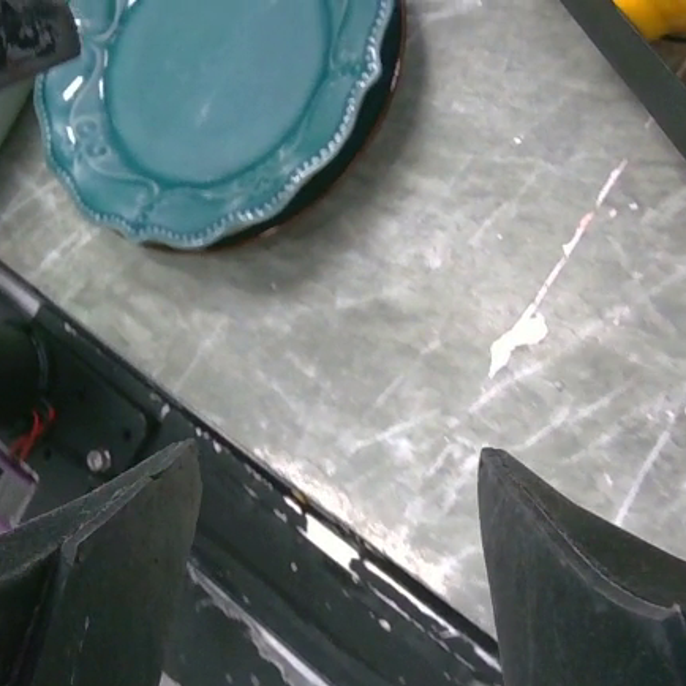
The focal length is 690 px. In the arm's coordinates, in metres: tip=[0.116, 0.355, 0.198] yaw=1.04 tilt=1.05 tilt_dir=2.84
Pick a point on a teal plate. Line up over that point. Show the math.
Teal plate: at (198, 111)
Going straight down, the gripper lands at: (501, 464)
Gap right in the image ≈ -0.146 m
Gap up in the image ≈ 0.185 m
Image right, in the arm's axes = (cos(yaw), sin(yaw)) = (cos(1.04), sin(1.04)) = (0.506, 0.862)
Image up, in the arm's axes = (-sin(yaw), cos(yaw)) = (-0.862, 0.506)
Move = gap right × image right + gap up × image up = -0.146 × (0.506, 0.862) + 0.185 × (-0.862, 0.506) = (-0.233, -0.032) m
New position = tip + move = (0.116, 0.355) + (-0.233, -0.032) = (-0.117, 0.323) m
Length of the move = √((-0.233)² + (-0.032)²) = 0.235 m
Lined up before moving (within 0.02 m)? 0.235 ≥ 0.02, so no
